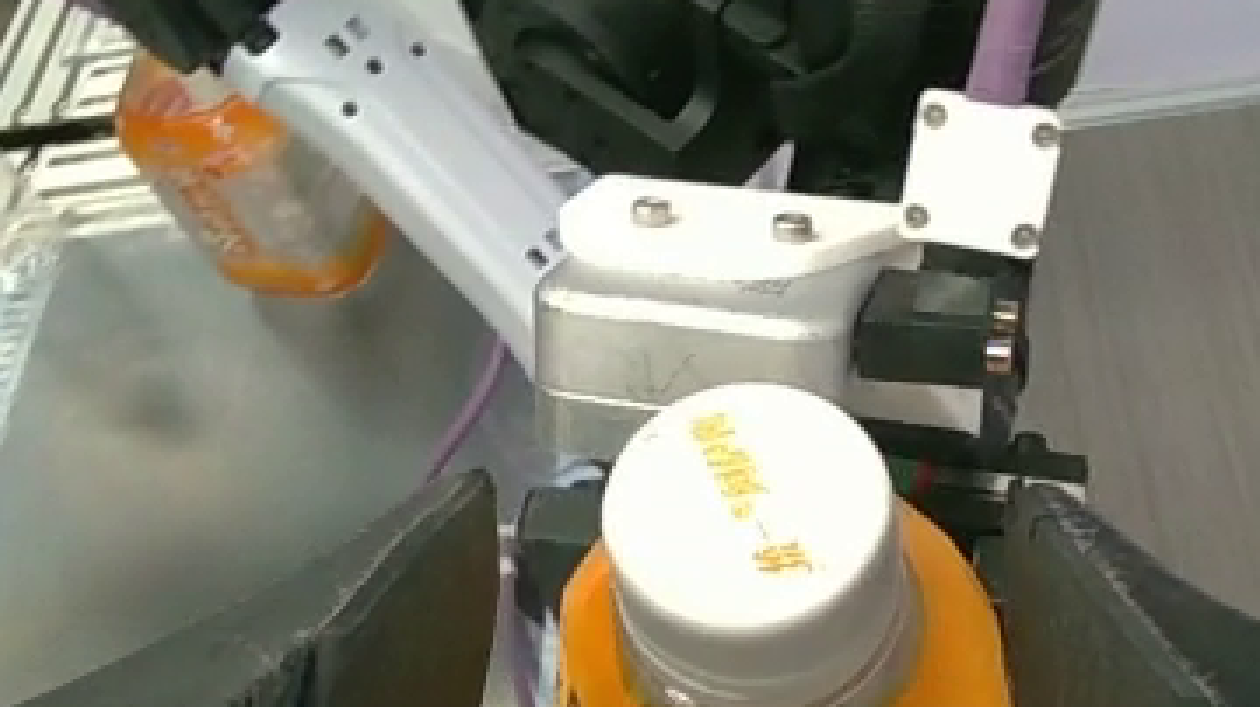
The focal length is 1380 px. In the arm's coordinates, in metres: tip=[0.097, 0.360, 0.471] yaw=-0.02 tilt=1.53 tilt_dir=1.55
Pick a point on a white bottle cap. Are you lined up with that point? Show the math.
White bottle cap: at (750, 533)
Spot straight below the gripper: (742, 503)
Offset right in the image ≈ 0.003 m
Offset up in the image ≈ -0.011 m
Image right, in the arm's axes = (cos(yaw), sin(yaw)) = (cos(-0.02), sin(-0.02)) = (1.000, -0.020)
Image up, in the arm's axes = (-sin(yaw), cos(yaw)) = (0.020, 1.000)
Move = offset right * image right + offset up * image up = 0.003 * (1.000, -0.020) + (-0.011) * (0.020, 1.000) = (0.003, -0.011) m
Goal = tip + move = (0.097, 0.360) + (0.003, -0.011) = (0.100, 0.349) m
Length of the move = sqrt(0.003^2 + (-0.011)^2) = 0.011 m
Lined up (within 0.02 m)? 0.011 < 0.02, so yes
